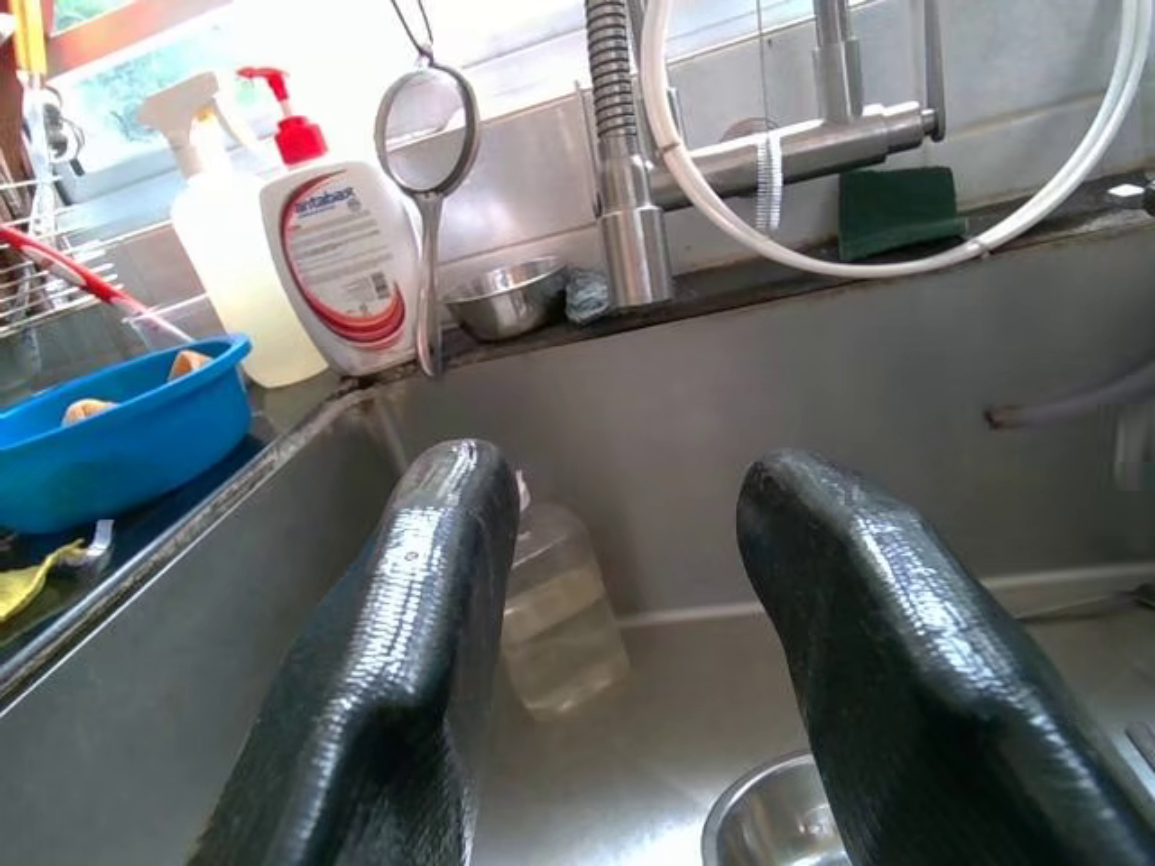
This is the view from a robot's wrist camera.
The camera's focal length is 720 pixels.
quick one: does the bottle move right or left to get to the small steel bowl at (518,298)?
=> Right
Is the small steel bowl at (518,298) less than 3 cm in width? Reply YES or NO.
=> NO
